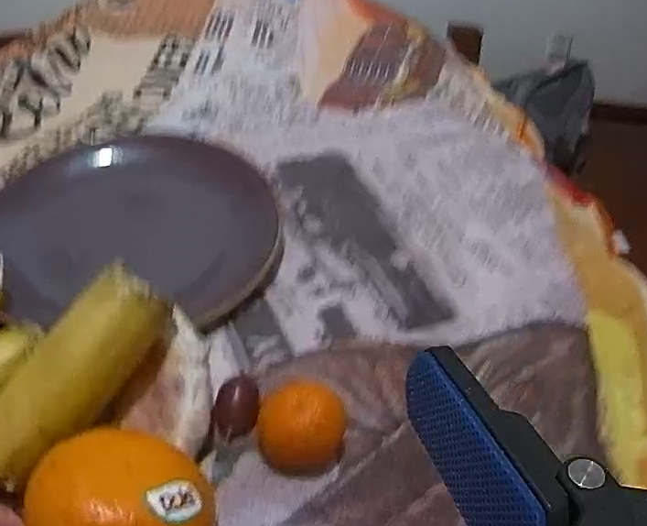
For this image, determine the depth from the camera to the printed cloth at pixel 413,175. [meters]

approx. 0.421 m

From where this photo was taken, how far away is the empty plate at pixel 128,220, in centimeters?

approx. 34.9 cm

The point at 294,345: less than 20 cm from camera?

no

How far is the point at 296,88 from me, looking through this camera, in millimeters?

approx. 535 mm

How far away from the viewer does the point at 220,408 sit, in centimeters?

approx. 24.2 cm

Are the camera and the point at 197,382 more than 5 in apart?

yes

